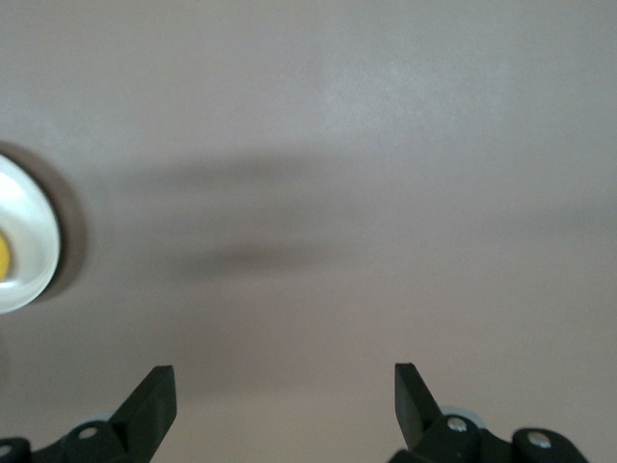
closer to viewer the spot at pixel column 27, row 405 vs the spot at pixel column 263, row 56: The spot at pixel column 263, row 56
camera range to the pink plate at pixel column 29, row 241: 43.2 cm
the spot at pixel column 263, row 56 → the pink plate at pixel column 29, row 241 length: 34.4 cm
